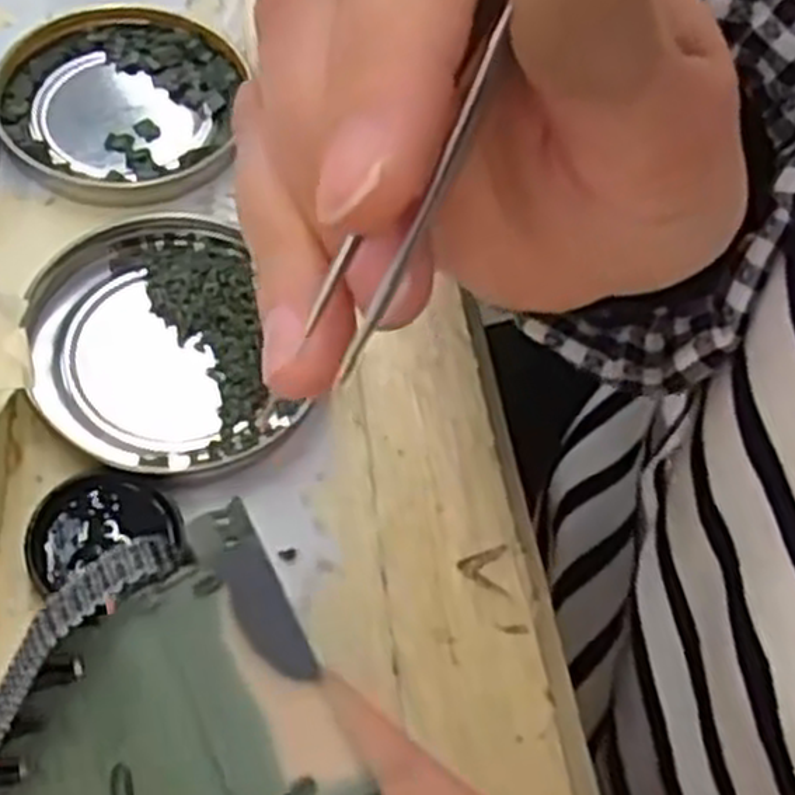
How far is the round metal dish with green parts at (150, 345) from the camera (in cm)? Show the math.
Edges: (31, 402), (310, 402)
Actual size ≈ 7.3 cm
Apparent size = 310 − 31 = 279 px
Focal length ≈ 1090 px
Distance from the camera = focal length × actual size / apparent size = 1090 × 7.3 / 279 = 28.5 cm
